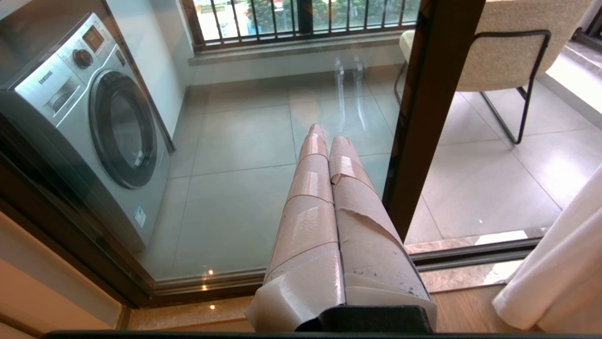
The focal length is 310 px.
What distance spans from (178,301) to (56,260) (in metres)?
0.467

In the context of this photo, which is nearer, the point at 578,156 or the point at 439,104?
the point at 439,104

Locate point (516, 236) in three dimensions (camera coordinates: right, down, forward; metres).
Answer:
(0.915, 0.248, 1.279)

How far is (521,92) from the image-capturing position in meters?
1.489

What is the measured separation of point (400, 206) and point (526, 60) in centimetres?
104.4

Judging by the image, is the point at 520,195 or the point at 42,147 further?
the point at 520,195

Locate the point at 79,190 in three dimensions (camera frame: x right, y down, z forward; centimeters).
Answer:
(-51.1, 3.1, 70.4)

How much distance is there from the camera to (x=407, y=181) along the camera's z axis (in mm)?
746

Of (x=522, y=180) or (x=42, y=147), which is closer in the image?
(x=42, y=147)

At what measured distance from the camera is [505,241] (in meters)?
1.231

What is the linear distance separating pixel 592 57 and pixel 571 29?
779mm

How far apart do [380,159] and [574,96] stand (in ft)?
6.282

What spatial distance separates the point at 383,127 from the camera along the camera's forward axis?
63.2cm

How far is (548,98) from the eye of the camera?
1901 mm

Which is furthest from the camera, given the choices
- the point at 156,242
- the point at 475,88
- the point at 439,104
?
the point at 475,88

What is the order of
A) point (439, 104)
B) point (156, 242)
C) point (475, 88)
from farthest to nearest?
point (475, 88) > point (156, 242) > point (439, 104)

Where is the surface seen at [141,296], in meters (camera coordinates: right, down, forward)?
(-0.533, 0.400, 1.025)

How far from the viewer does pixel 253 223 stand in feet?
2.842

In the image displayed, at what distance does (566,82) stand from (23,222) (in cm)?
265.4

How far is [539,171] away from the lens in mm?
1514

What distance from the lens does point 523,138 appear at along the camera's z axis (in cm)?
167.6

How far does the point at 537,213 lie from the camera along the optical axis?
4.447 ft

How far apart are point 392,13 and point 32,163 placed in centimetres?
72.6
